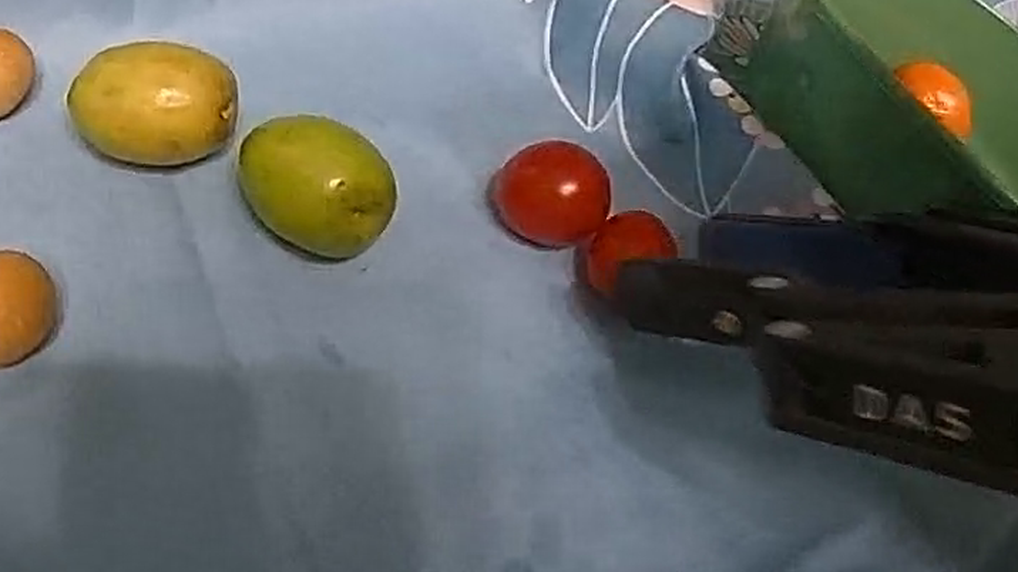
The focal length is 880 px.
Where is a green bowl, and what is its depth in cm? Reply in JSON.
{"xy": [883, 171], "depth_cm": 22.7}
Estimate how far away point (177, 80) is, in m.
0.209
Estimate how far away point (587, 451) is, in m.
0.211
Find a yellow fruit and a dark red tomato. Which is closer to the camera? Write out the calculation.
Yellow fruit: at (147, 101), depth ≈ 20.8 cm
Dark red tomato: at (550, 191), depth ≈ 23.1 cm
Compare the depths: 20.8 < 23.1
Closer: yellow fruit
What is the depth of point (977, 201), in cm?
20.3
